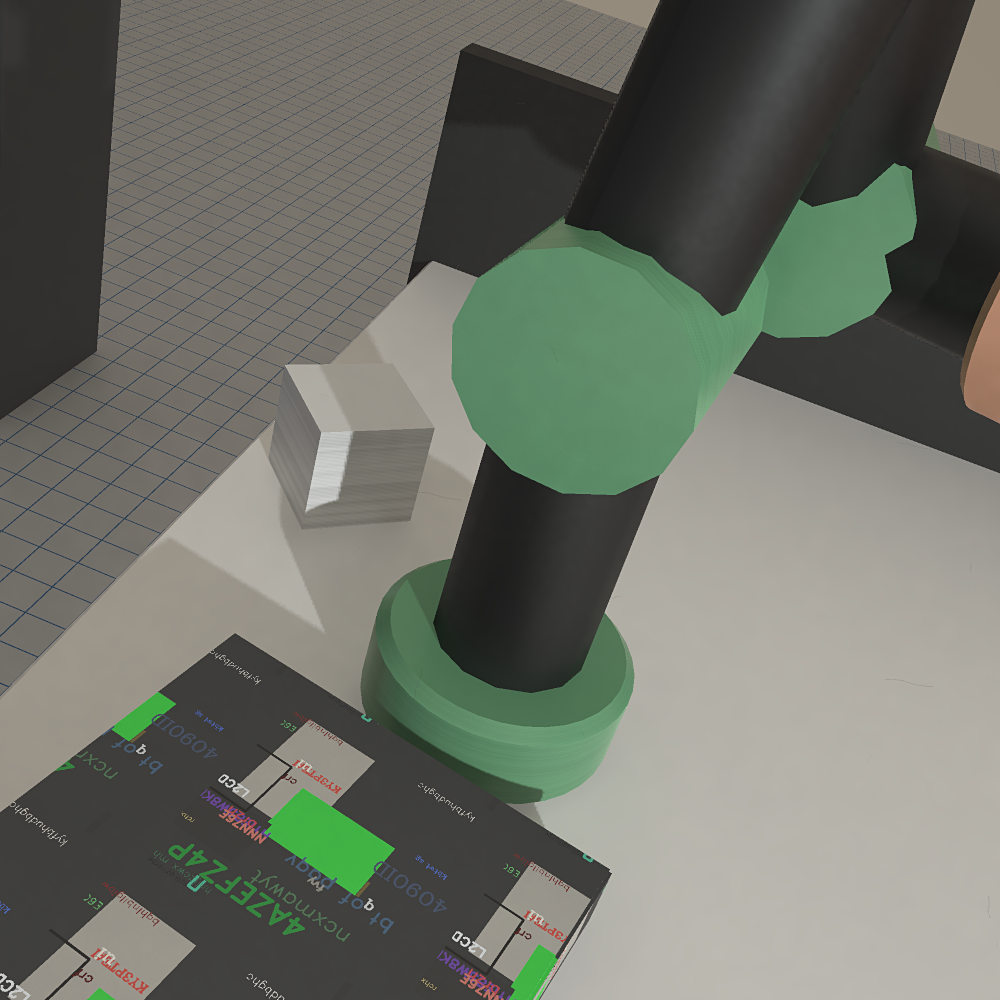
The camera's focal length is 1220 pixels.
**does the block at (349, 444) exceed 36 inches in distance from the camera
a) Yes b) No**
b)

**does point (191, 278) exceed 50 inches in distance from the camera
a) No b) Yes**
b)

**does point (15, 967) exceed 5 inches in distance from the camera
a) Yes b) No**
a)

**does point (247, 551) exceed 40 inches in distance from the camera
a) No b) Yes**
a)

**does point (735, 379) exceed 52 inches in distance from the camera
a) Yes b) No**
b)

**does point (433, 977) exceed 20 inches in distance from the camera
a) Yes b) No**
b)

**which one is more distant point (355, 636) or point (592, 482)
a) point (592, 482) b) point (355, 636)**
b)

